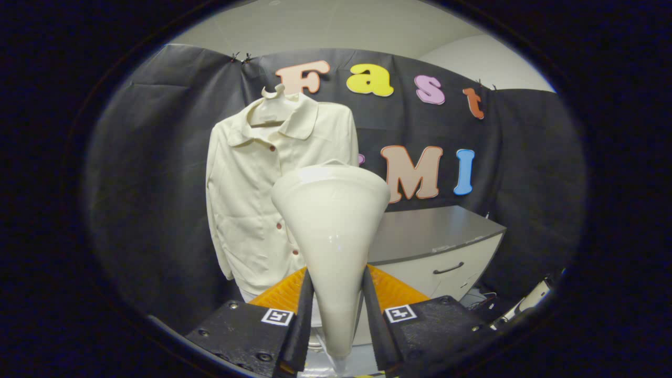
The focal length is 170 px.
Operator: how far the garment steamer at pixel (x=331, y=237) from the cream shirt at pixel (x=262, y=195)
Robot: 29.3 cm
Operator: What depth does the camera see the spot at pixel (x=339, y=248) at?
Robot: 11.3 cm
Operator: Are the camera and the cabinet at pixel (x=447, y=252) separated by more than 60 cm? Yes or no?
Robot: No
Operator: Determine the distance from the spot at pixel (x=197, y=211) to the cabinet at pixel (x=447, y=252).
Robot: 82.1 cm
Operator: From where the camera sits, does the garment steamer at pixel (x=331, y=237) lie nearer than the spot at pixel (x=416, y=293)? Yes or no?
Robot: No
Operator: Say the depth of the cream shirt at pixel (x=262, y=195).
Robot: 35.3 cm
